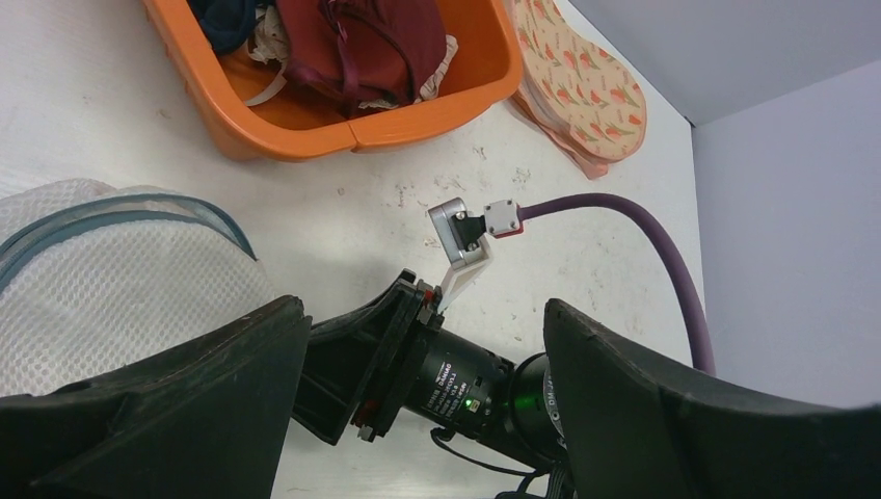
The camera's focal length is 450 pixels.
Query: Measure the gap from the fingertips to the bag at x=368, y=44.
Options: 24.8 cm | 47.4 cm | 13.0 cm
Result: 24.8 cm
